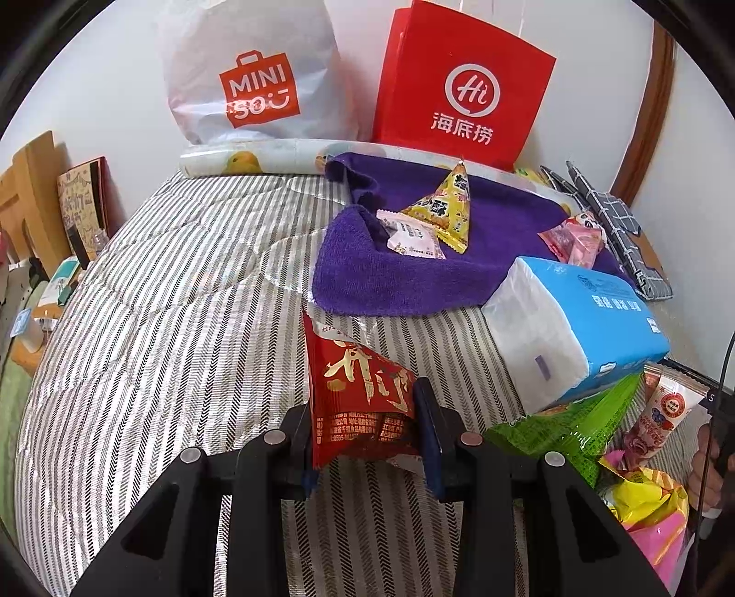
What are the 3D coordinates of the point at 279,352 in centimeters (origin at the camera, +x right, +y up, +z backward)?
(-5.1, -2.1, -14.6)

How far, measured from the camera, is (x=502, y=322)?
0.566ft

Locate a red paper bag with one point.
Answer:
(464, 92)

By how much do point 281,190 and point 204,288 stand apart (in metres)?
0.162

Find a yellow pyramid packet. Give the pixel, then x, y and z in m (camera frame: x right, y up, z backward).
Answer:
(445, 207), at (0.065, 0.095, -0.235)

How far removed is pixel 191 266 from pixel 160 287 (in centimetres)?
3.0

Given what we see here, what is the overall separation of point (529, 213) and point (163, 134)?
0.650 m

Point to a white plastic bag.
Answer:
(247, 78)

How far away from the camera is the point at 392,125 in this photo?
0.328 meters

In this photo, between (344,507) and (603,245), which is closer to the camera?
(344,507)

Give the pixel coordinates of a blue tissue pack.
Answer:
[574,331]

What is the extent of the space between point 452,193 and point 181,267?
0.771ft

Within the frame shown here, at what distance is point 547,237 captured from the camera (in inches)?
12.25

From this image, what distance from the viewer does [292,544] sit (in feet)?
0.267

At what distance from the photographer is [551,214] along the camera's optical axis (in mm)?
347

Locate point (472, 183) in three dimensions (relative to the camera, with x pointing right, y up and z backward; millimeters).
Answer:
(131, 169, -326)

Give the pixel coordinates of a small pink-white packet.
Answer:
(411,234)

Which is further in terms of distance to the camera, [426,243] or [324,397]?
[426,243]

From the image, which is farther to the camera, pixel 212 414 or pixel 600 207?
pixel 600 207

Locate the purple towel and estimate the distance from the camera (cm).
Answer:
[413, 280], 16.2 cm

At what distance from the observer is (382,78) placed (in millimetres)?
327

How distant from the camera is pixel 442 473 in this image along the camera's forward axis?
6.7 centimetres

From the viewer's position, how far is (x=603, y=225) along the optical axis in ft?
1.147
